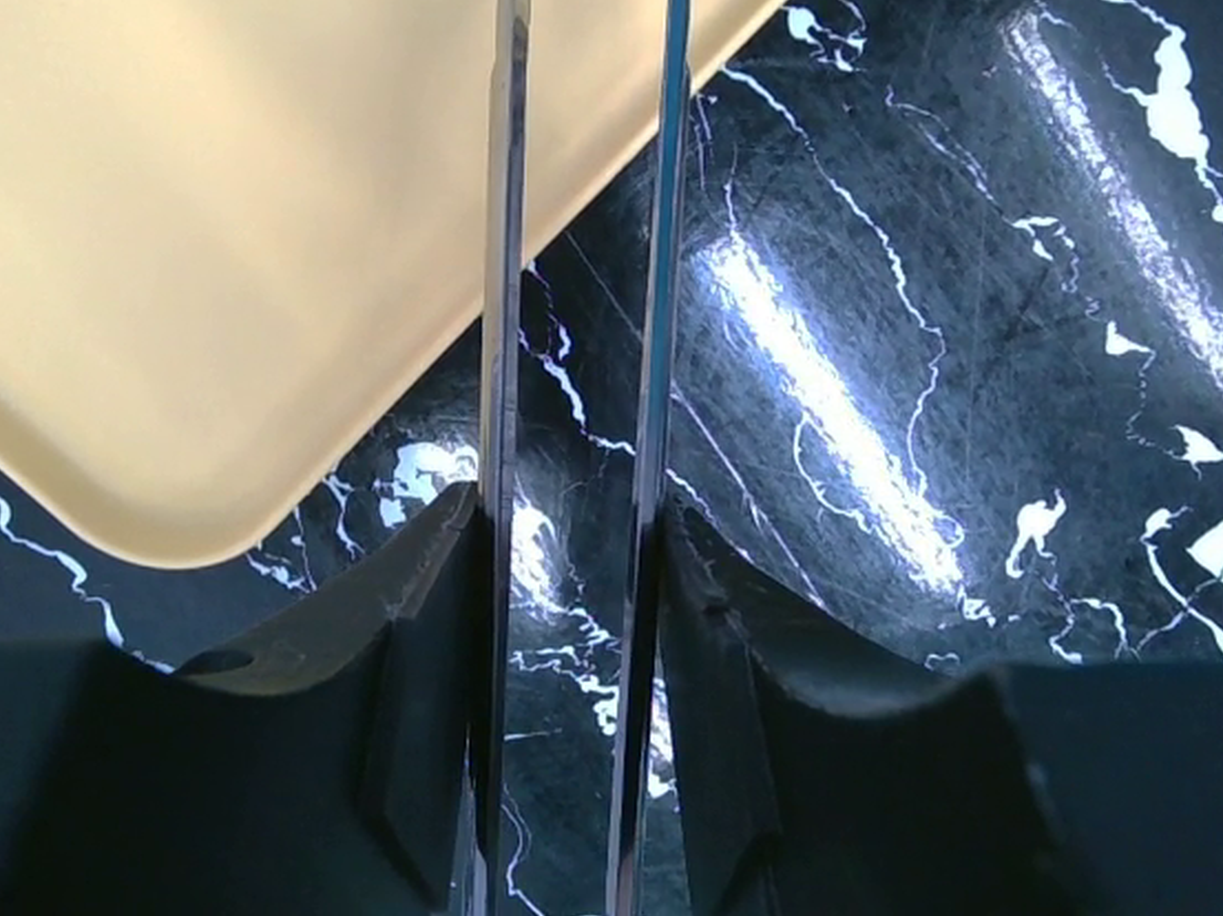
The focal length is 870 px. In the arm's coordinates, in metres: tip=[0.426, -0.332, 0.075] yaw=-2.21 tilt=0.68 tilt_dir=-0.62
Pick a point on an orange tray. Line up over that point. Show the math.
Orange tray: pixel (178, 91)
Going straight down, the gripper lands at: (578, 431)
Error right in the image ≈ -0.091 m
Error up in the image ≈ 0.077 m
Image right, in the arm's axes = (cos(yaw), sin(yaw)) = (cos(-2.21), sin(-2.21)) = (-0.597, -0.803)
Image up, in the arm's axes = (-sin(yaw), cos(yaw)) = (0.803, -0.597)
Move = error right * image right + error up * image up = -0.091 * (-0.597, -0.803) + 0.077 * (0.803, -0.597) = (0.116, 0.027) m
New position = tip + move = (0.426, -0.332) + (0.116, 0.027) = (0.542, -0.305) m
Length of the move = sqrt(0.116^2 + 0.027^2) = 0.119 m
Lined up already (within 0.02 m)? 0.119 >= 0.02, so no
